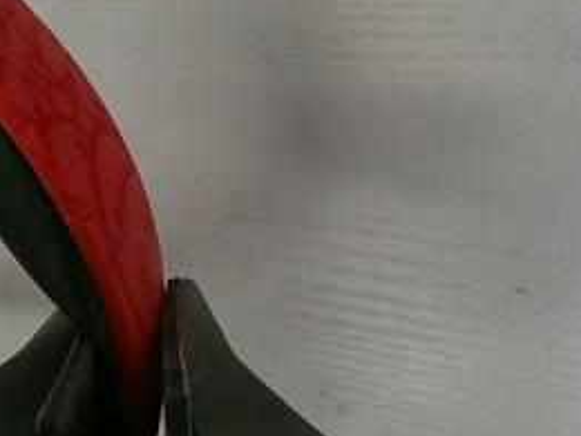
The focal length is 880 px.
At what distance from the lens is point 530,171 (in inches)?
8.49

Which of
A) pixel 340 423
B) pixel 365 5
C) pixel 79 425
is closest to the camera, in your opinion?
pixel 79 425

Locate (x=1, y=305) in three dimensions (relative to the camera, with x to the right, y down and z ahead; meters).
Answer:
(-0.089, 0.027, 0.262)

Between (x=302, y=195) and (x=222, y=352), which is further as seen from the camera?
(x=302, y=195)

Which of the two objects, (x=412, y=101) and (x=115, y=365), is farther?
(x=412, y=101)

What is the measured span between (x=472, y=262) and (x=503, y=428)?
0.045 metres

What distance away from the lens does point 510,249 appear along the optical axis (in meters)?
0.221

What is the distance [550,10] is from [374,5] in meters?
0.040

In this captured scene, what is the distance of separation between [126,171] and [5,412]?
0.040 meters

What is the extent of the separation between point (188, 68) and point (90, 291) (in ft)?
0.434

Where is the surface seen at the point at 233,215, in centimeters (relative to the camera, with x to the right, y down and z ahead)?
(-1.6, -0.1, 23.7)

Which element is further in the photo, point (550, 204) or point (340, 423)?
point (340, 423)

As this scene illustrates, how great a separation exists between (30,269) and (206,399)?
0.030 metres

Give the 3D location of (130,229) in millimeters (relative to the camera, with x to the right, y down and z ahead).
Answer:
(-21, 1, 114)

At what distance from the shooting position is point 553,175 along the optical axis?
0.705 ft

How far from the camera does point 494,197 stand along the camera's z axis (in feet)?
0.719

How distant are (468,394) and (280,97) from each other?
0.296 feet

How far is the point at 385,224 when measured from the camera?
22.7cm

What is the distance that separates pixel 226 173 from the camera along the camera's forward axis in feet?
0.768

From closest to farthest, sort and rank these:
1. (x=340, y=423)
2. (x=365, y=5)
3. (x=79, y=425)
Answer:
(x=79, y=425), (x=365, y=5), (x=340, y=423)

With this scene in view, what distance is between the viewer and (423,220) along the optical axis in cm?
22.5

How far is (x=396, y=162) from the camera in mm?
223

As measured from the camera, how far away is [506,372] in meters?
0.229
